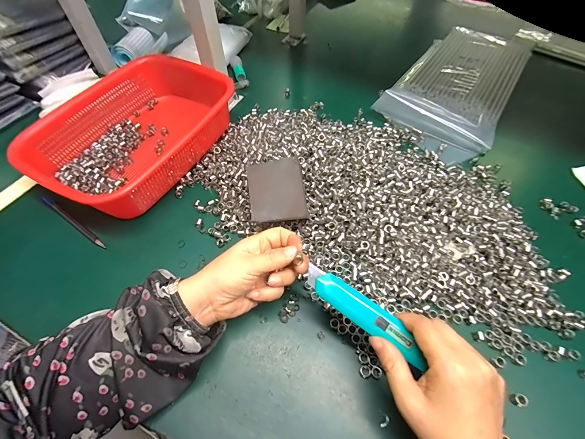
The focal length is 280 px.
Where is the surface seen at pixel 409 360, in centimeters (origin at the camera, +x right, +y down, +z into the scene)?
(9.9, 11.8, 23.9)

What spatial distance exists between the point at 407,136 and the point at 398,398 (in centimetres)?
41.6

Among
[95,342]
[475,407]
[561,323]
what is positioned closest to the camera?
[475,407]

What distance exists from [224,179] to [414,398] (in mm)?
345

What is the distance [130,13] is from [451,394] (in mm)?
975

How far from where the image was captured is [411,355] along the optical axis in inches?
9.51

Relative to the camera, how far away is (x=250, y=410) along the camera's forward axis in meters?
0.27

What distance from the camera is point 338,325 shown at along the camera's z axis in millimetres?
310

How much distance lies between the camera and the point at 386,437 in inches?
10.23

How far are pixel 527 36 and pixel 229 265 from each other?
954mm

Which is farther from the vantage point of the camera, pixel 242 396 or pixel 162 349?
pixel 242 396

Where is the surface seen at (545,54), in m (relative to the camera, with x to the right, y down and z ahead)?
(0.598, -0.391, 0.667)

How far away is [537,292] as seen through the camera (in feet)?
1.08

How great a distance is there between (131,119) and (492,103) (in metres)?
0.65

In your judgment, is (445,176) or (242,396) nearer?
(242,396)

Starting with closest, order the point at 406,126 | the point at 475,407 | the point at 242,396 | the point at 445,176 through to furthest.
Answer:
the point at 475,407, the point at 242,396, the point at 445,176, the point at 406,126

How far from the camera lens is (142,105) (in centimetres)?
52.2

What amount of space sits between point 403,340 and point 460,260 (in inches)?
6.51

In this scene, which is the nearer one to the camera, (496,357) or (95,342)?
(95,342)

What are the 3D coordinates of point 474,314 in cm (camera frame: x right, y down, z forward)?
(20.5, 10.7, 31.9)

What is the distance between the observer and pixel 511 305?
32.5 centimetres

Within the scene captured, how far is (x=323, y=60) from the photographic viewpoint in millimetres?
709

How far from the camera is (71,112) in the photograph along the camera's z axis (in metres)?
0.43
